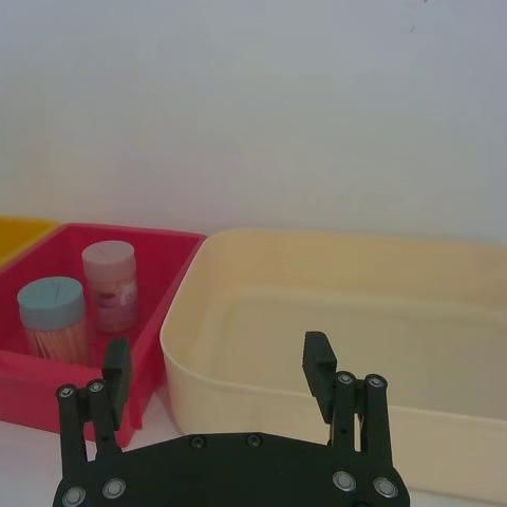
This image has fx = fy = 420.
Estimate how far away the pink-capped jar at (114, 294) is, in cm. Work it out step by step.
Physical span ≈ 8.7 cm
Edges: (106, 241), (120, 330)
Apparent span = √((120 - 106)² + (330 - 241)²) = 90 px
Depth = focal length · physical span / apparent span = 420 · 8.7 / 90 = 40.6 cm
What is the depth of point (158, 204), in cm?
51.3
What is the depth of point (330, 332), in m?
0.40
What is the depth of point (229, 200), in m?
0.48
